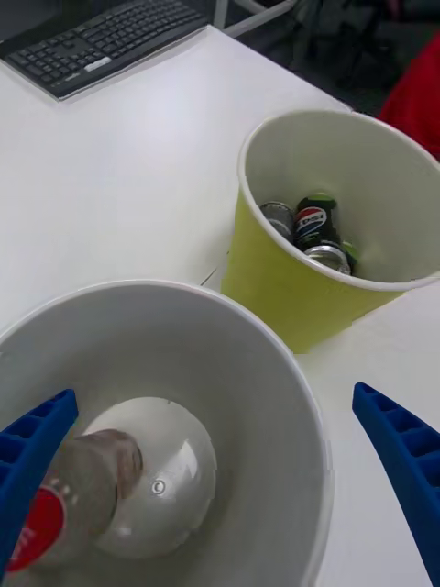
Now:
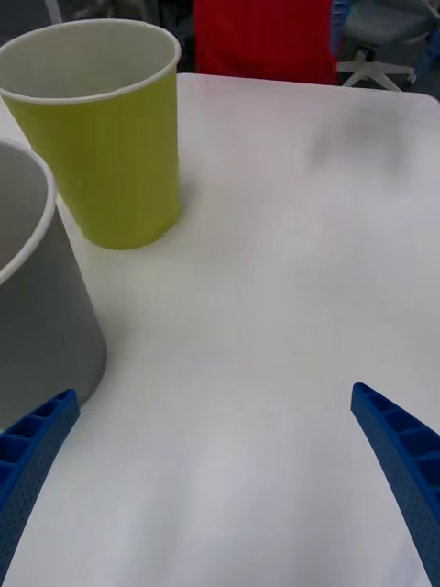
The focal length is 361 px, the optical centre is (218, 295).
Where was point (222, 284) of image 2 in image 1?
[354, 459]
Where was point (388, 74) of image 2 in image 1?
out of view
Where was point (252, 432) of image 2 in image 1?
out of view
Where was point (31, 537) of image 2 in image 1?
out of view
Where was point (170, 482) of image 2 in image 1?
out of view
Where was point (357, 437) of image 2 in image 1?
out of view
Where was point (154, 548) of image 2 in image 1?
out of view
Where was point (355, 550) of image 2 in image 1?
out of view
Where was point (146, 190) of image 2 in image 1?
[325, 336]
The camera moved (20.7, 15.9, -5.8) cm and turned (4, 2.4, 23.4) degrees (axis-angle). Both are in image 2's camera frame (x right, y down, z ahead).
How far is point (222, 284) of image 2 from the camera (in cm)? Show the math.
In image 1: (354, 459)
Lens distortion: small
Without the rotation = (354, 459) rotated by (-4, -2.4, -23.4) degrees = (400, 420)
Parallax in x = 400 − 222 = 178 px
Pixels from centre = 400 − 218 = 182 px
Depth = (focal length × move right − pixels from centre × move ahead) / parallax = (361 × 20.7 − 182 × (-5.8)) / 178 = (7472.7 − (-1055.6)) / 178 = 8528.3 / 178 = 47.9 cm
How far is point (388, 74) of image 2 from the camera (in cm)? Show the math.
In image 1: out of view, so can't triangulate
Depth by eye ≈ 227.0 cm
